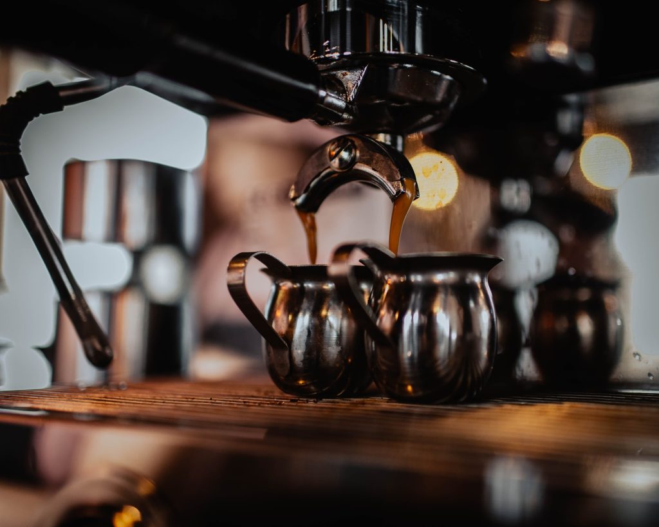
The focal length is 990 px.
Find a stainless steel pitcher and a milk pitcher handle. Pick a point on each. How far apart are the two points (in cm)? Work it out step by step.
Stainless steel pitcher: at (423, 320), depth ≈ 42.3 cm
Milk pitcher handle: at (352, 285), depth ≈ 40.2 cm
Gap across the image ≈ 3.4 cm
Depth gap = 42.3 − 40.2 = 2.1 cm
Total distance = √(gap across the image² + depth gap²) = √(3.4² + 2.1²) = 4.0 cm
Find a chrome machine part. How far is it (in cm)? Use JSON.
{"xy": [351, 168], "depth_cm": 48.4}
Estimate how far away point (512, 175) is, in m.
0.546
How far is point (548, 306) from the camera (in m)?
0.524
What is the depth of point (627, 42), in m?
0.491
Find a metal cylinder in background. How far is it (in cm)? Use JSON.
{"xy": [152, 266], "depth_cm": 64.3}
